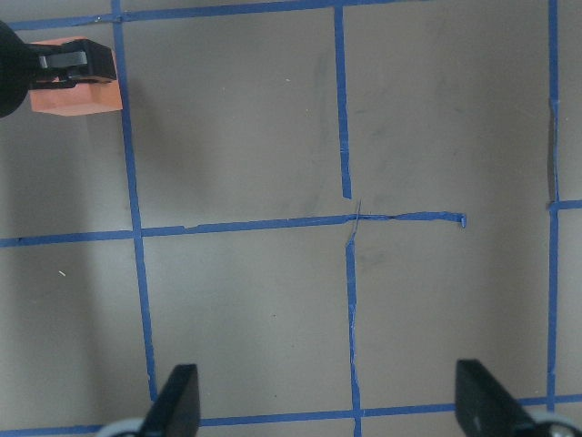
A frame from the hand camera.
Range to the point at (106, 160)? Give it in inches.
18.8
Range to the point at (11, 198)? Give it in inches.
19.0
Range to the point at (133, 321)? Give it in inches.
19.7
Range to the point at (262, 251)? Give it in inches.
19.3
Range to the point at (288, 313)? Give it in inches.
19.7
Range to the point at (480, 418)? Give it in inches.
5.0
